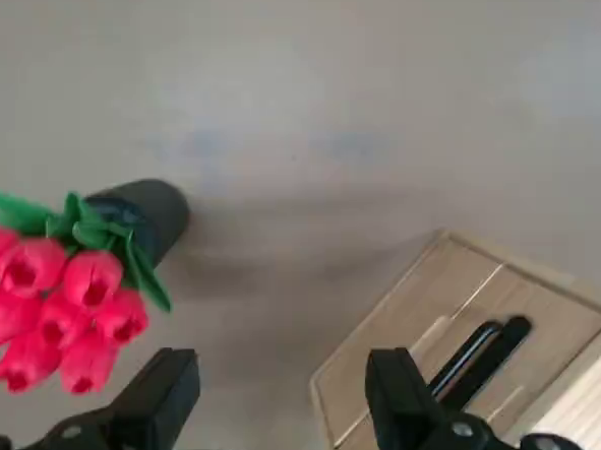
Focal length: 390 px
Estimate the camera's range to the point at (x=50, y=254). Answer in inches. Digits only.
9.3

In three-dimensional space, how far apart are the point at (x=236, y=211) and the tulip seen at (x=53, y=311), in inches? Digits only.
13.4

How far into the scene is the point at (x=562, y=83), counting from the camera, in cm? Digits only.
58.5

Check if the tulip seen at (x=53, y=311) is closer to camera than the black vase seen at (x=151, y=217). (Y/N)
Y

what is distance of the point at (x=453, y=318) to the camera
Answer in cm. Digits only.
46.3

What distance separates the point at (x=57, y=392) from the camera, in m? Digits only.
0.593

